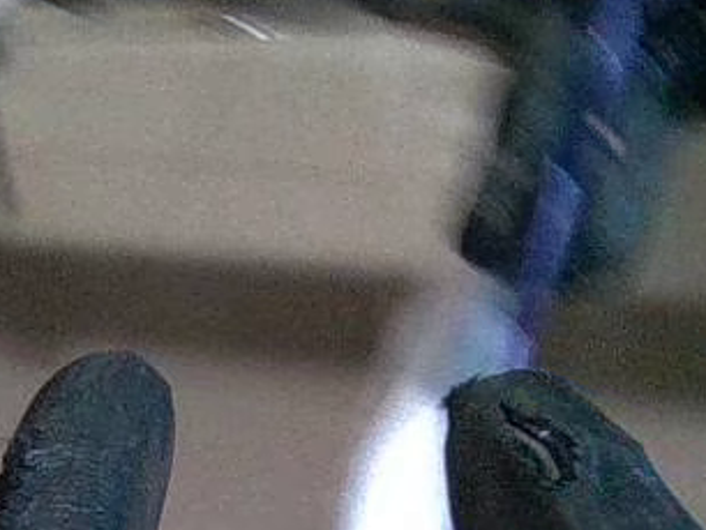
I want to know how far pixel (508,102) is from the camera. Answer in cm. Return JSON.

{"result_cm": 19.9}

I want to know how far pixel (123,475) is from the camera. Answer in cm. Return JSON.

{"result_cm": 7.0}

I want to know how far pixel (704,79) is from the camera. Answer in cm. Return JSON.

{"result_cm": 21.3}

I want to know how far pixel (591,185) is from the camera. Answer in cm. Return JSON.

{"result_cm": 17.9}

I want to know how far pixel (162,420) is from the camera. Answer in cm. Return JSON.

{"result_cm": 8.5}

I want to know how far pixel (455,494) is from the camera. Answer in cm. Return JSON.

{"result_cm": 9.3}

